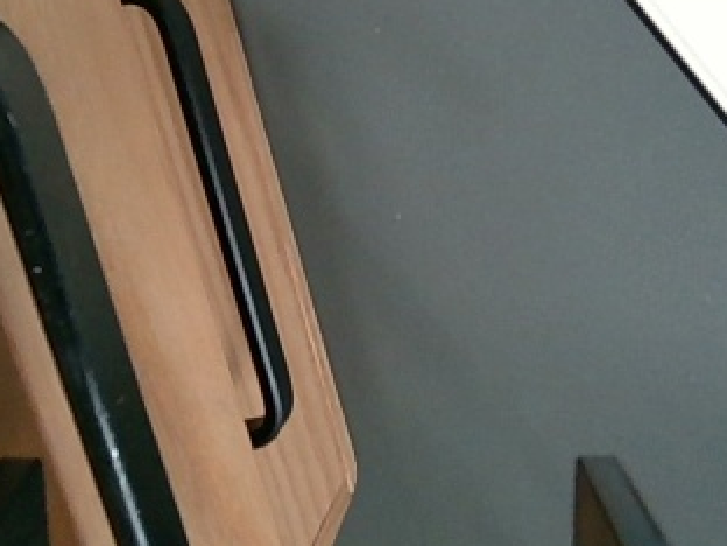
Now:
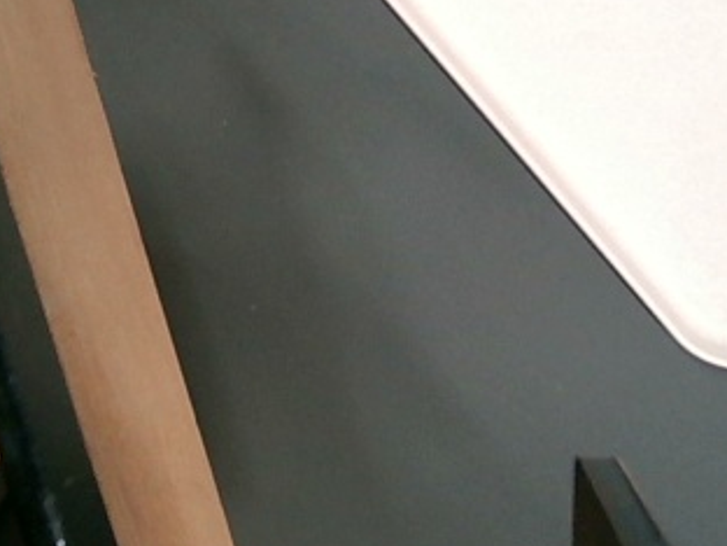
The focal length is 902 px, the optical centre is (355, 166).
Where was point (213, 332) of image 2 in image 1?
[353, 237]
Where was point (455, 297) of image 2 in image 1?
[605, 206]
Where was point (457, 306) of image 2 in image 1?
[607, 215]
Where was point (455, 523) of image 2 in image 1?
[589, 428]
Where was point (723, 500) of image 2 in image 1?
out of view
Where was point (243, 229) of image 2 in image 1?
[390, 135]
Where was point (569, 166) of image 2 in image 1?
out of view
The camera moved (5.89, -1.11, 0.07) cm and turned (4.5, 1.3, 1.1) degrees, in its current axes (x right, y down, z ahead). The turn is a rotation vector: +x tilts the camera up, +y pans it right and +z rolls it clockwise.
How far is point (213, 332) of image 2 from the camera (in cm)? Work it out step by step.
In image 1: (353, 237)
Lens distortion: small
Corrected for the turn = (353, 237) rotated by (-4.5, -1.3, -1.1) degrees = (334, 309)
Disparity in x = 334 − 213 = 121 px
Pixels from centre = 334 − 355 = -21 px
Depth = (focal length × move right − pixels from centre × move ahead) / disparity = (902 × 5.89 − (-21) × 0.07) / 121 = (5312.78 − (-1.47)) / 121 = 5314.25 / 121 = 43.9 cm
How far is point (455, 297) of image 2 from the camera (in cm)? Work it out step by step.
In image 1: (605, 206)
Lens distortion: small
Corrected for the turn = (605, 206) rotated by (-4.5, -1.3, -1.1) degrees = (586, 272)
Disparity in x = 586 − 455 = 131 px
Pixels from centre = 586 − 355 = 231 px
Depth = (focal length × move right − pixels from centre × move ahead) / disparity = (902 × 5.89 − 231 × 0.07) / 131 = (5312.78 − 16.17) / 131 = 5296.61 / 131 = 40.4 cm
